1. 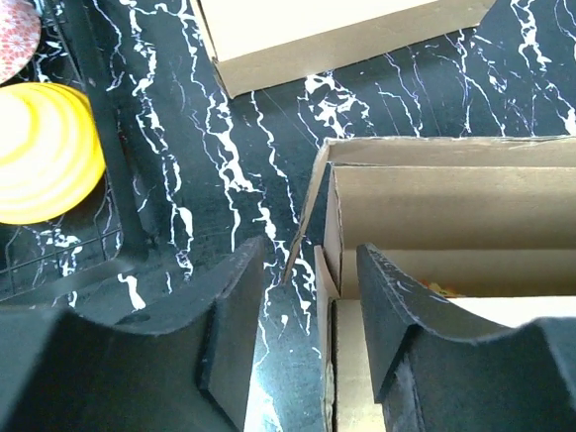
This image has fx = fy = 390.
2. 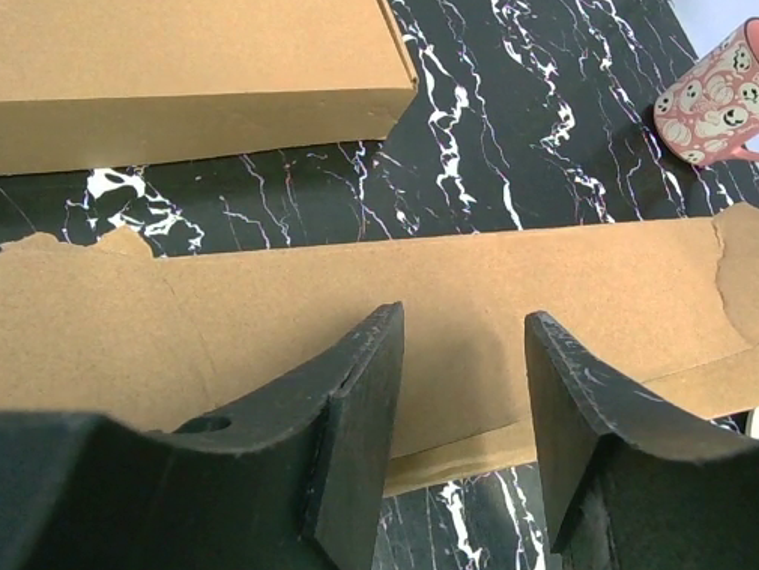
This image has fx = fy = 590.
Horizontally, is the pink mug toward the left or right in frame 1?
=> left
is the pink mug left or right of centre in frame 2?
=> right
